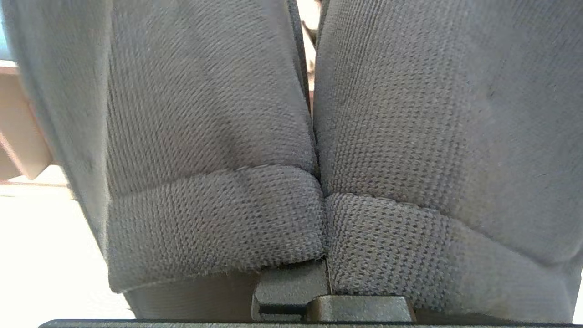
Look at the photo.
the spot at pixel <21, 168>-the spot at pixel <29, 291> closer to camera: The spot at pixel <29, 291>
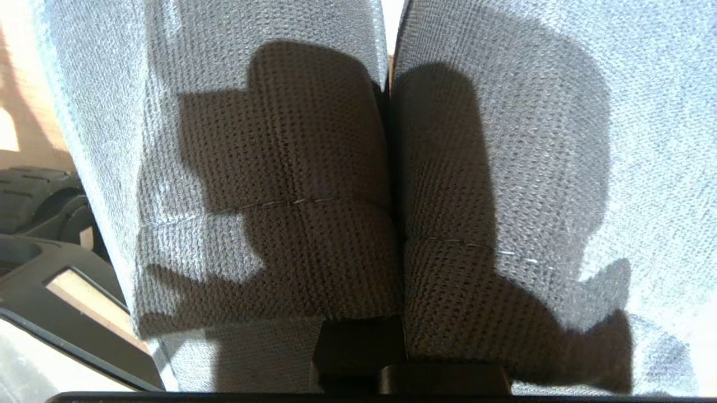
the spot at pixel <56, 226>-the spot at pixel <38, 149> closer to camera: The spot at pixel <56, 226>
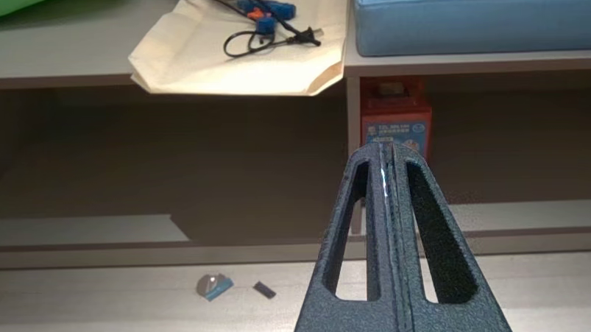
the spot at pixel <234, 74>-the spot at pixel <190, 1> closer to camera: The spot at pixel <234, 74>
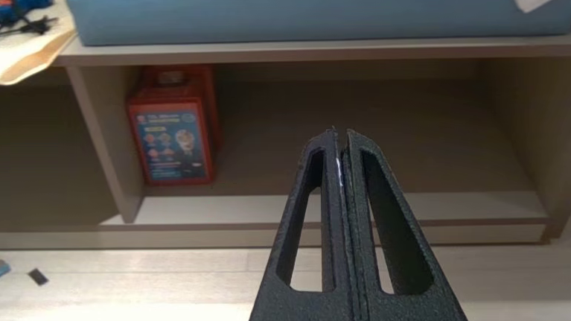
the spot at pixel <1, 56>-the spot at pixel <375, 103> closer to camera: The spot at pixel <1, 56>
